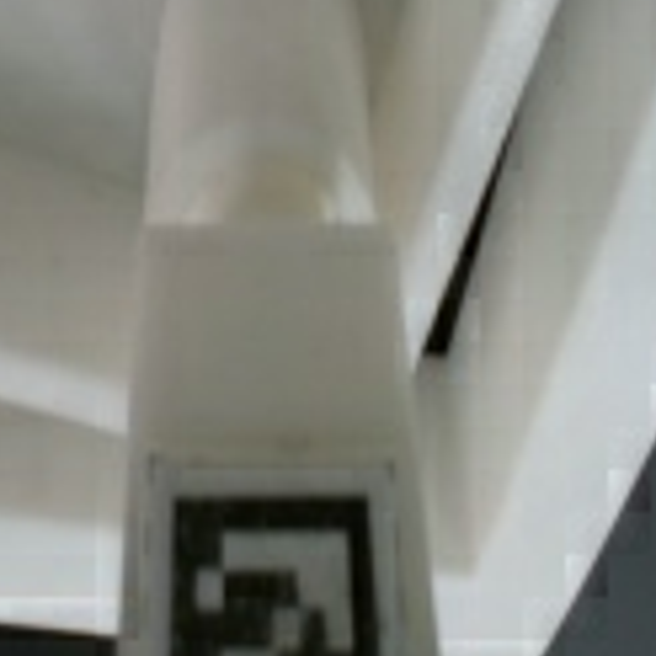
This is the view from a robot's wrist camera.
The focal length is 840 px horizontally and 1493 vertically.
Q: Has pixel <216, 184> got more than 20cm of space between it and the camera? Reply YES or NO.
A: NO
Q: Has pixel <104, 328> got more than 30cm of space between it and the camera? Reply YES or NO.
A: NO
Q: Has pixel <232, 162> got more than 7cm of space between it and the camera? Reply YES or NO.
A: YES
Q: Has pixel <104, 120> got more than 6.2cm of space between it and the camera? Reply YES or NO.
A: YES
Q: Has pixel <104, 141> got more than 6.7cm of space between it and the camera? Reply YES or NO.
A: YES
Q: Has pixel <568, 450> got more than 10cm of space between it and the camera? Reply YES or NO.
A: YES
